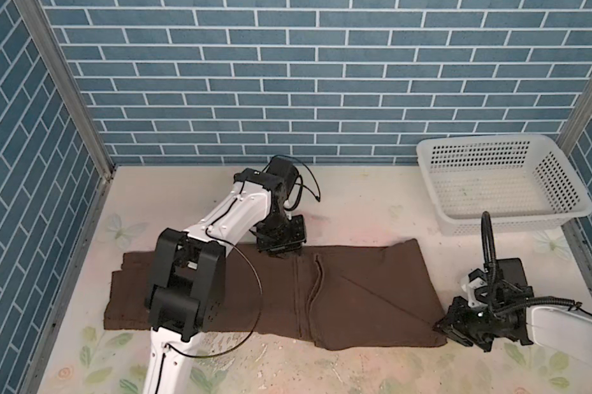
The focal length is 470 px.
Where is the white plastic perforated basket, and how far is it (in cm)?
(477, 184), 119.9 cm
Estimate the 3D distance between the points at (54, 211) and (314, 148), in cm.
62.5
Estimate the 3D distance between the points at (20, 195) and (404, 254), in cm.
78.2
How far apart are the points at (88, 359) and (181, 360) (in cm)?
38.2
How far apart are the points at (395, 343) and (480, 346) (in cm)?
15.7
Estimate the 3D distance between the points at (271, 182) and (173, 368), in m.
0.33
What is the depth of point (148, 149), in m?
1.23
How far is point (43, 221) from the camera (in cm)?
99.3
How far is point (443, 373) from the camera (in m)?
0.89
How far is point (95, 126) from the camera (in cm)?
116.8
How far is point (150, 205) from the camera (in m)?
1.15
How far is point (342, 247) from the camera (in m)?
1.06
